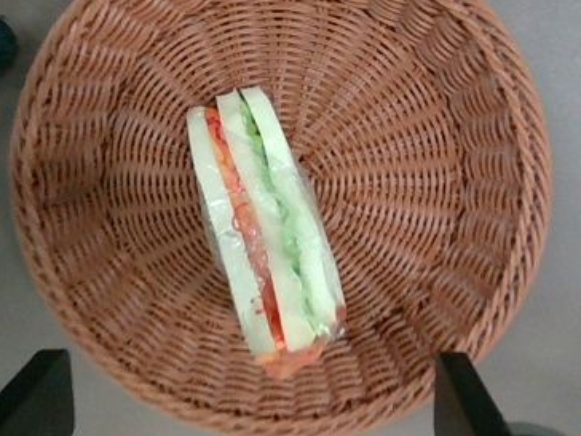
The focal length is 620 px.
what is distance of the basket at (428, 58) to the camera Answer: 34.6 cm
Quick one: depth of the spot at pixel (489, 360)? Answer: 41.2 cm
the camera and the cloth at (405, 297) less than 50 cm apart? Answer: No cloth in this image
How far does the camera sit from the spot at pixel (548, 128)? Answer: 36.9 cm
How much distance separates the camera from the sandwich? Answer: 30.3 cm
